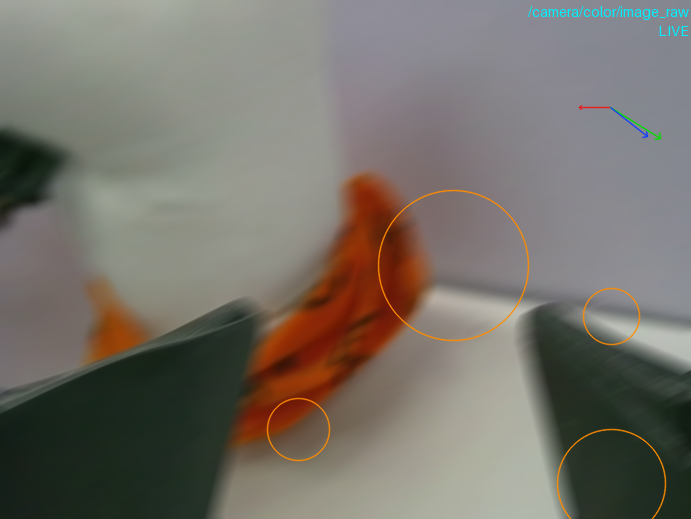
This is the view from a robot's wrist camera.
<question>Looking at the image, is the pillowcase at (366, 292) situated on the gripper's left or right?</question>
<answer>Left.</answer>
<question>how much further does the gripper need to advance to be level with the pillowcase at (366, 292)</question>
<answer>9.5 inches.</answer>
